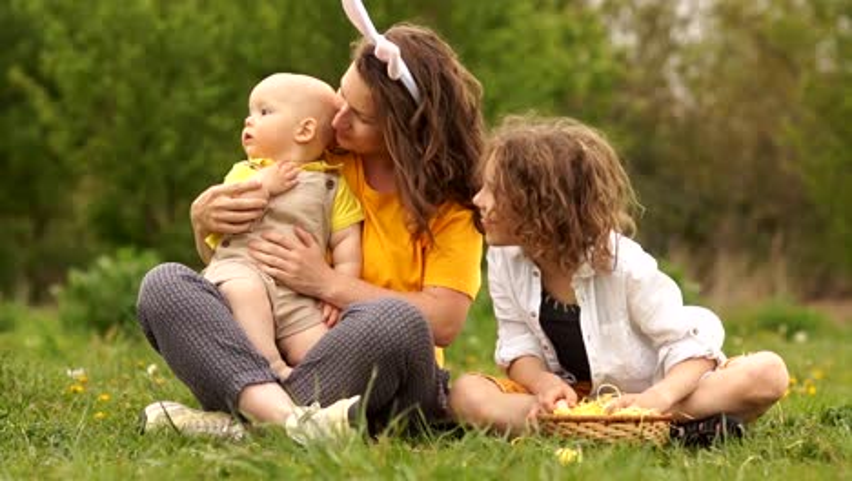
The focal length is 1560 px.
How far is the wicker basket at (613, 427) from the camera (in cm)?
369.5
